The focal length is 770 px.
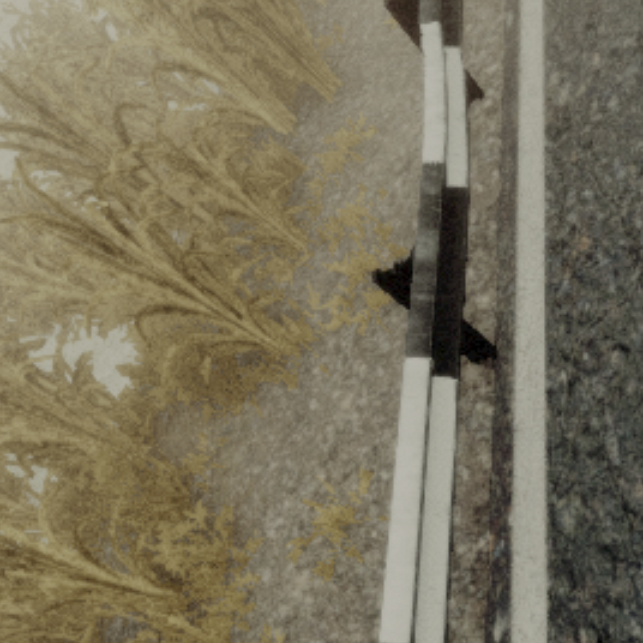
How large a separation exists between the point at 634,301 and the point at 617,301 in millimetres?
82

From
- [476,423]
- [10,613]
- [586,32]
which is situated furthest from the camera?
[10,613]

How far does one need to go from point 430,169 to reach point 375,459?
1.60 meters

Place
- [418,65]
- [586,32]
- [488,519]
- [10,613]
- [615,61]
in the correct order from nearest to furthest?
[488,519]
[615,61]
[586,32]
[10,613]
[418,65]

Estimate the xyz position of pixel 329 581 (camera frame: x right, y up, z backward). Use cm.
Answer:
(6, -133, -391)

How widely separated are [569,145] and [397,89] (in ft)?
6.36

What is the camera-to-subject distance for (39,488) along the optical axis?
7.32 meters

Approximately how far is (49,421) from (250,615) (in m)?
1.95

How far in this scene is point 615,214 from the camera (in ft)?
11.6

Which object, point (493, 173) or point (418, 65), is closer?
point (493, 173)

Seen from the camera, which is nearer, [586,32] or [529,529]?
[529,529]

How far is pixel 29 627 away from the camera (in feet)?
16.0

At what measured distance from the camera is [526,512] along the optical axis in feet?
10.4

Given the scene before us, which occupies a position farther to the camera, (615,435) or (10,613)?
(10,613)

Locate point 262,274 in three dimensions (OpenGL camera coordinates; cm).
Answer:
(-39, 33, -555)

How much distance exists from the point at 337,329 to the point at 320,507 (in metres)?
1.22

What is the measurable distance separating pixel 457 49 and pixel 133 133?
4172 millimetres

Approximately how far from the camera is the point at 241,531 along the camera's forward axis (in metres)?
4.52

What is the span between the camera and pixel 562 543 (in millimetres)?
2994

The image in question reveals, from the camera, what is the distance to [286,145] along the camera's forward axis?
6242 mm

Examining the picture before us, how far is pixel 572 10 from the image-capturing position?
4429 millimetres

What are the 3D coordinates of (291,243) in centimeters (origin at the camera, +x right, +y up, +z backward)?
(-18, 54, -535)

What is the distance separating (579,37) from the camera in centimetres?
428
